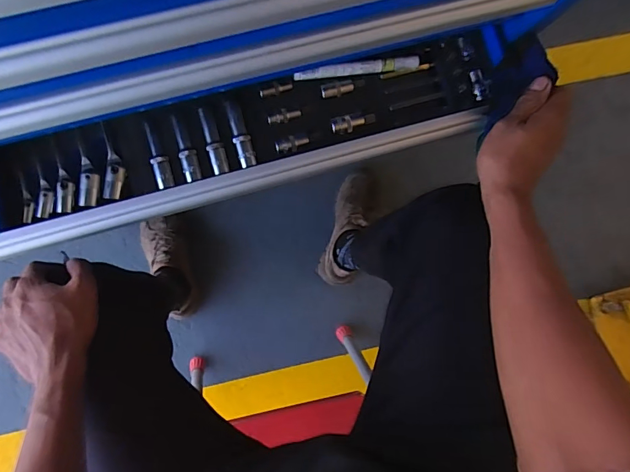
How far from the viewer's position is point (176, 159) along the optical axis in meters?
0.47

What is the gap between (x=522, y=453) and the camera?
35.1cm

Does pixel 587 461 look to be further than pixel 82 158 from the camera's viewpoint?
No

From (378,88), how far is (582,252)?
1089mm

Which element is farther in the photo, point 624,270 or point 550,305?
point 624,270

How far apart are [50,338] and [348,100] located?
0.41 meters

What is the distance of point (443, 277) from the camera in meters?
0.52

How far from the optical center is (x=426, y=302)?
528 millimetres

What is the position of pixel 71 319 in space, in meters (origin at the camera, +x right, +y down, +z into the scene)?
(-0.249, 0.086, 0.413)

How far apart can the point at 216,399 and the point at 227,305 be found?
21.6cm

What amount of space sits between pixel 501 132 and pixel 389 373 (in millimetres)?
303

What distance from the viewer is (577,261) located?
1.32m

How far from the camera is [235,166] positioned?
47.8 centimetres

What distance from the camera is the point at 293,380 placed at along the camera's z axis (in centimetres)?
104.1

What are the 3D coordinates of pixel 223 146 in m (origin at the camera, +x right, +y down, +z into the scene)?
(-0.105, -0.102, 0.476)

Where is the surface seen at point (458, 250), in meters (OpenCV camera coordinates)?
(0.163, 0.017, 0.509)

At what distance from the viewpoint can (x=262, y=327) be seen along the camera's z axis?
1054 mm

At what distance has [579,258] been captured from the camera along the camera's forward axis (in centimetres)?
132.0

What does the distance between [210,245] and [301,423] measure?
0.46 m

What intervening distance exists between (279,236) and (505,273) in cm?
69.4

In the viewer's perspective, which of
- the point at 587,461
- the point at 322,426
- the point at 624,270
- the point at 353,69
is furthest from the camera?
the point at 624,270

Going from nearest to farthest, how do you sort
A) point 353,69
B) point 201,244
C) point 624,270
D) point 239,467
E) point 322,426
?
1. point 239,467
2. point 353,69
3. point 322,426
4. point 201,244
5. point 624,270
